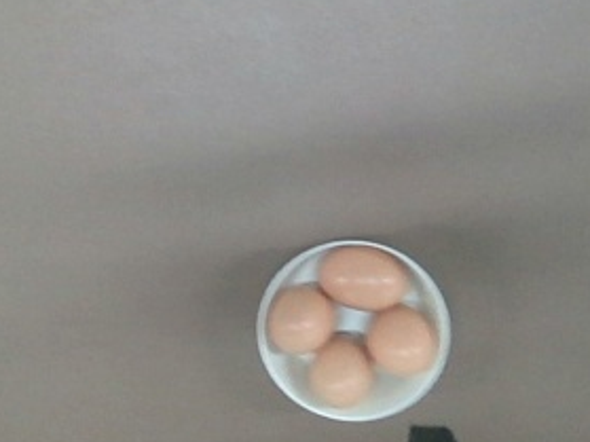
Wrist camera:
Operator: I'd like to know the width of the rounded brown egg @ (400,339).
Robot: 0.043 metres.
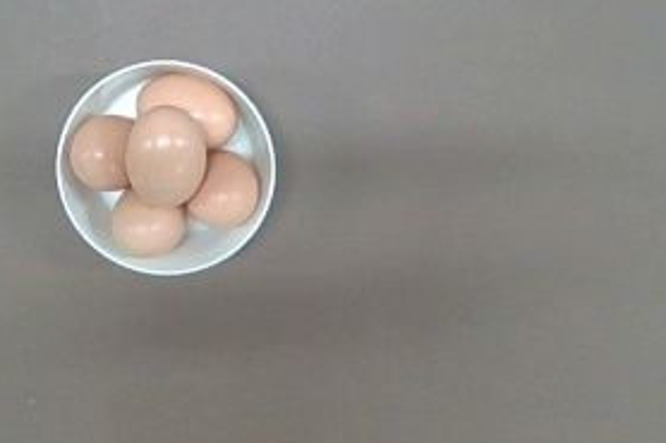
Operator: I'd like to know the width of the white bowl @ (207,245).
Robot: 0.121 metres.
